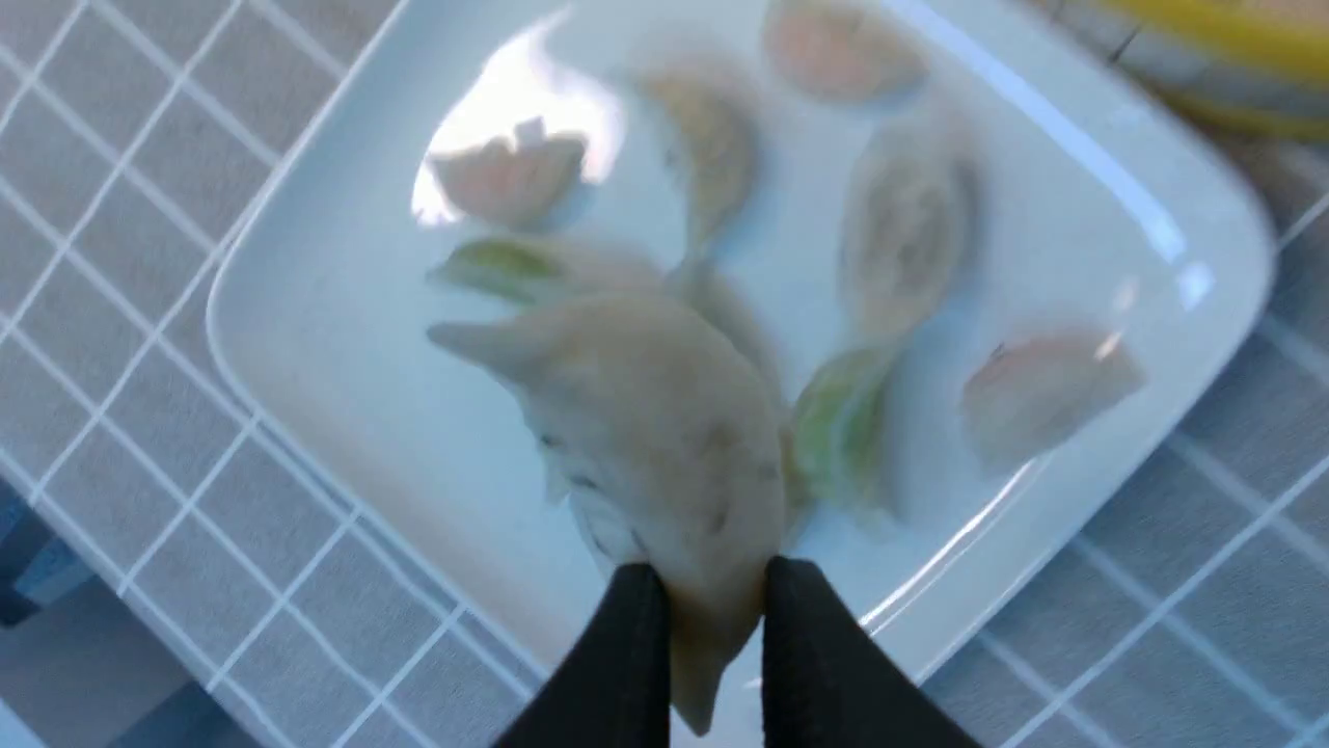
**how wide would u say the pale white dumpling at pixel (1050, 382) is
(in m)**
0.026

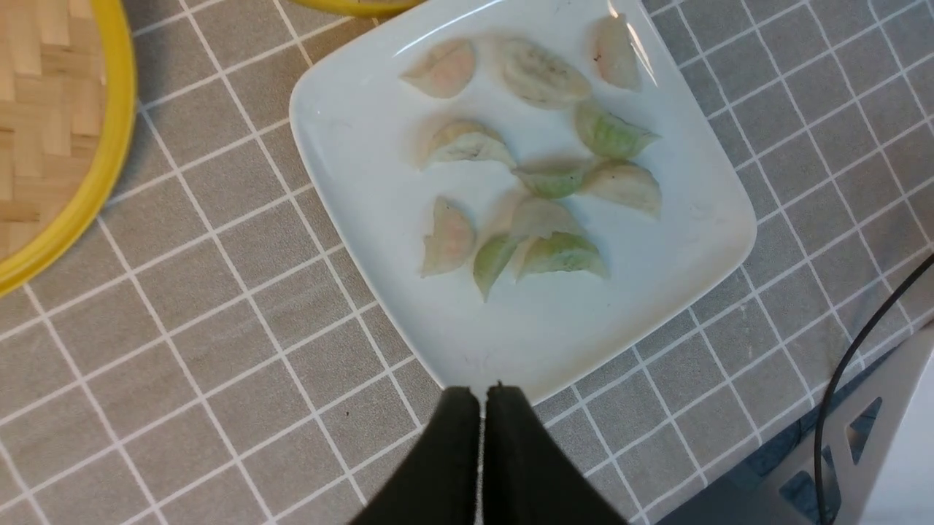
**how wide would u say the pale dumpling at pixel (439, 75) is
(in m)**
0.041

